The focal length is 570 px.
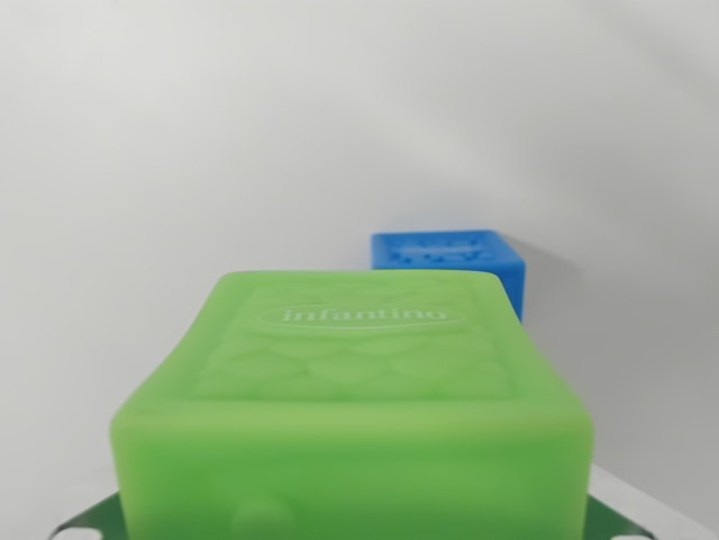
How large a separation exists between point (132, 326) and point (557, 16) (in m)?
0.221

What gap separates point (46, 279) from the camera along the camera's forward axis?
9.84 inches

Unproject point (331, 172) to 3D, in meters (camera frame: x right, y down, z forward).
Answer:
(-0.015, -0.042, 0.239)

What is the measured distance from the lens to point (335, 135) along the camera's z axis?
0.235 metres

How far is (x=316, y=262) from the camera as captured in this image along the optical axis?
249 millimetres

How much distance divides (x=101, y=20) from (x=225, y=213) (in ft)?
0.284

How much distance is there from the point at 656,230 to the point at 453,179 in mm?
91

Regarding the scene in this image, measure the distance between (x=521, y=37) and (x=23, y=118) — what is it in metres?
0.203

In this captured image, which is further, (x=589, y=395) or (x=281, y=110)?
(x=589, y=395)

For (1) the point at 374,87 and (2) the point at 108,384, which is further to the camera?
(2) the point at 108,384

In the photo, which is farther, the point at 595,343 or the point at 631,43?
the point at 595,343

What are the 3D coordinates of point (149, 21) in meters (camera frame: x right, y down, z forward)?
(-0.085, -0.097, 0.223)

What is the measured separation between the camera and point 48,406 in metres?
0.266

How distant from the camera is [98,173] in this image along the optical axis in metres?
0.238

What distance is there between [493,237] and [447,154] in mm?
40

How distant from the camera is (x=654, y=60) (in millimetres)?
228

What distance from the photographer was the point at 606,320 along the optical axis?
257mm

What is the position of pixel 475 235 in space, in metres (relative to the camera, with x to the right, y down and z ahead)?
(0.045, -0.015, 0.239)

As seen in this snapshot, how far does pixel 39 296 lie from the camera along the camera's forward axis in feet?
0.826

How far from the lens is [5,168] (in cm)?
23.7

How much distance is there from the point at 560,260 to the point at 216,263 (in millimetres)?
150
